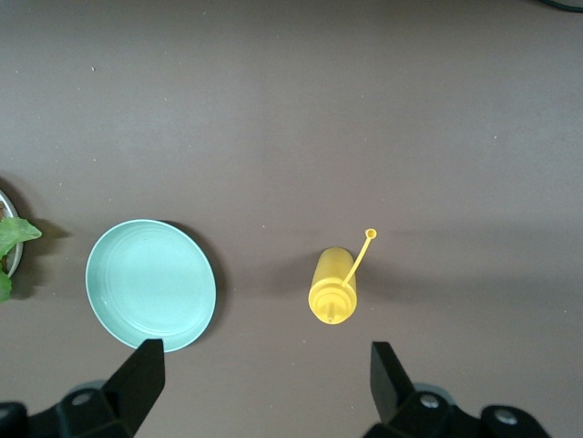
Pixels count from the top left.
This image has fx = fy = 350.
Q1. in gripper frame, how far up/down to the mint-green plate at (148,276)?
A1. down 6.4 cm

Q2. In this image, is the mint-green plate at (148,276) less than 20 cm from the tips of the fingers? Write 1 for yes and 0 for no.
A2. 0

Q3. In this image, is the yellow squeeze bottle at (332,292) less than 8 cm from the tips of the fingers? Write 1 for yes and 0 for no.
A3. 0

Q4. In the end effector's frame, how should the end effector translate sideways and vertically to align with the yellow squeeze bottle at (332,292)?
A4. right 5.0 cm, down 3.0 cm

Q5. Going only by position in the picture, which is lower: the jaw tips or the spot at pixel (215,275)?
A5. the jaw tips

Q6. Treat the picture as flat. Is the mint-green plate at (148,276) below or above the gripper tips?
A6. above

